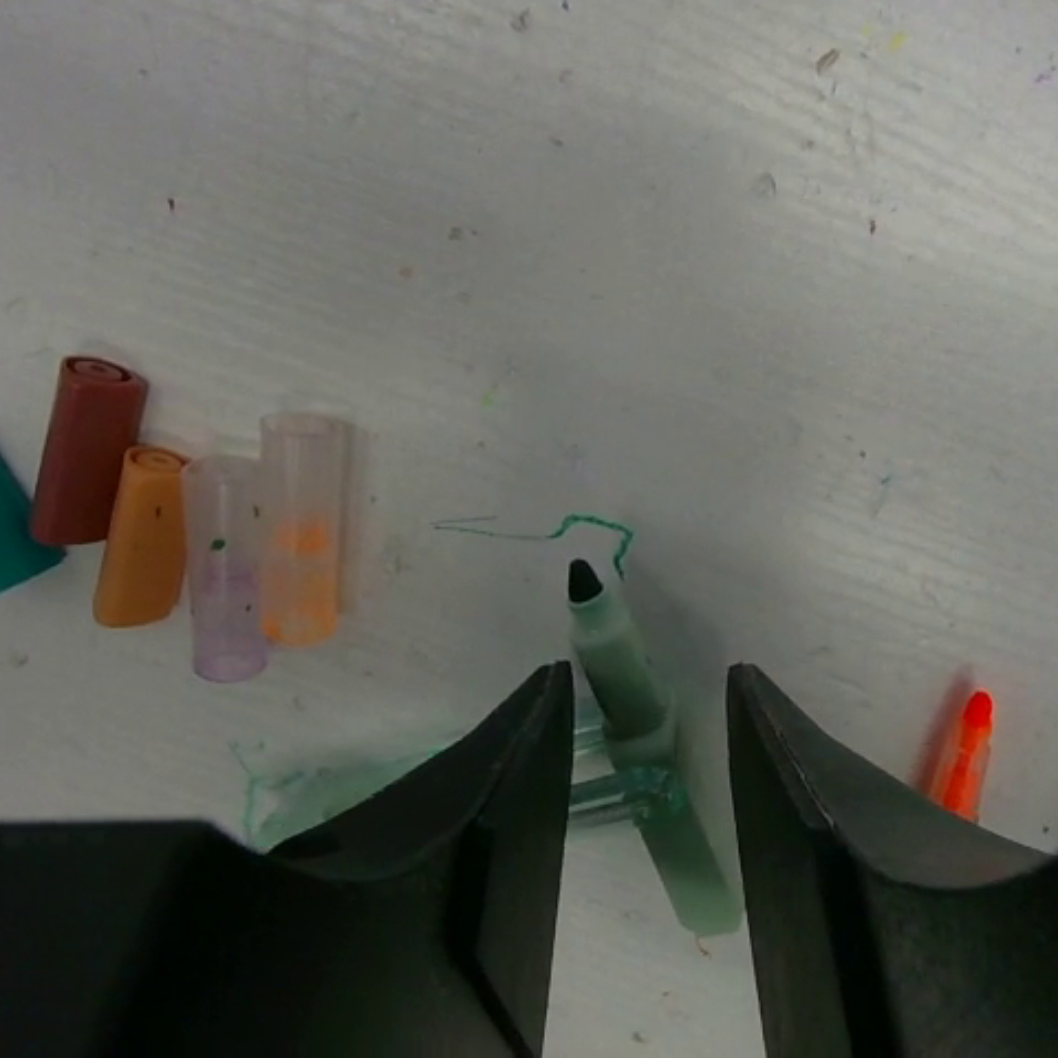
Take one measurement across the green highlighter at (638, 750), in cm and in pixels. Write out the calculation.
Physical span ≈ 1.1 cm
Endpoints: (611, 759), (674, 739)
Span in the image = sqrt((674 - 611)^2 + (759 - 739)^2) = 66 px
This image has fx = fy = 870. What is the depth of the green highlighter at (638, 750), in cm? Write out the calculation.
Depth = focal length * physical span / span in the image = 870 * 1.1 / 66 = 14.5 cm
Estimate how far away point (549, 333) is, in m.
0.139
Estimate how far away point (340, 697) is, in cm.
16.4
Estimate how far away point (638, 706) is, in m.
0.148
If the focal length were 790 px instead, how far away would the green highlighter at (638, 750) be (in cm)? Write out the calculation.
Depth = focal length * physical span / span in the image = 790 * 1.1 / 66 = 13.2 cm
